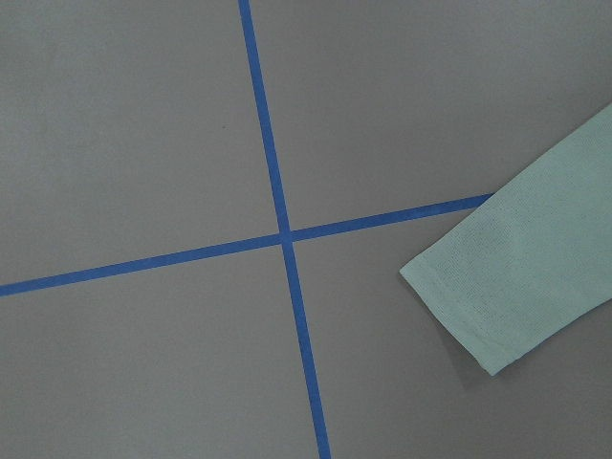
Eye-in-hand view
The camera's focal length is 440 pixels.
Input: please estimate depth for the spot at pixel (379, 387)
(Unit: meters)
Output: 0.388
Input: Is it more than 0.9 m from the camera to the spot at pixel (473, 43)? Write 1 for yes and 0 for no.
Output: 0
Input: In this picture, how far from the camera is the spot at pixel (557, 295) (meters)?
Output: 0.383
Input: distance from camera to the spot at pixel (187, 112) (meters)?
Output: 0.417
